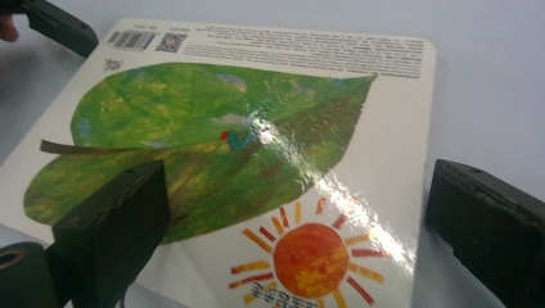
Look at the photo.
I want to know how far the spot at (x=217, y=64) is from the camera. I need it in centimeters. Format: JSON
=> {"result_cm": 15.1}
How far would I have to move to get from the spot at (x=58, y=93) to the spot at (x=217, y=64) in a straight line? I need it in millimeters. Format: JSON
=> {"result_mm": 114}
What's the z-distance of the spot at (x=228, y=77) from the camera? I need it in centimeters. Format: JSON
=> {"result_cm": 14.5}
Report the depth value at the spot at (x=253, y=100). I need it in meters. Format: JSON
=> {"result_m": 0.135}
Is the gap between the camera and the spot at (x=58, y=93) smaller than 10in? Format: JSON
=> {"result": true}
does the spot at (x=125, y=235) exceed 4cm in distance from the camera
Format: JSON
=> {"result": true}
